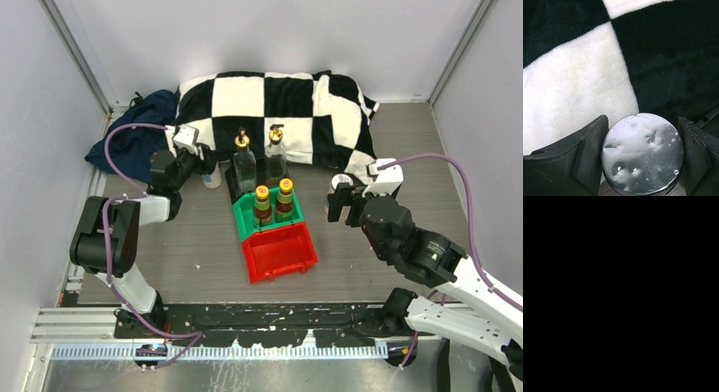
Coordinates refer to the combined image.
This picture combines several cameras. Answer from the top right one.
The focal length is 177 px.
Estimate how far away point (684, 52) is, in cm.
17.3
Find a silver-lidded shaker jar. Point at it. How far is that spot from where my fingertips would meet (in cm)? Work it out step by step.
Where the fingertips would meet: pixel (642, 120), depth ≈ 14.9 cm
Silver-lidded shaker jar: pixel (643, 153), depth ≈ 11.5 cm
Ahead = object depth - fingertip depth = 11.5 - 14.9 = -3.4 cm
Right of the fingertips ≈ 0.1 cm
Down from the fingertips ≈ 1.7 cm
Total distance = sqrt(ahead^2 + right^2 + down^2) = sqrt((-3.4)^2 + 0.1^2 + 1.7^2) = 3.8 cm
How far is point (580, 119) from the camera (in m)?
0.153
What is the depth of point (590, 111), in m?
0.155
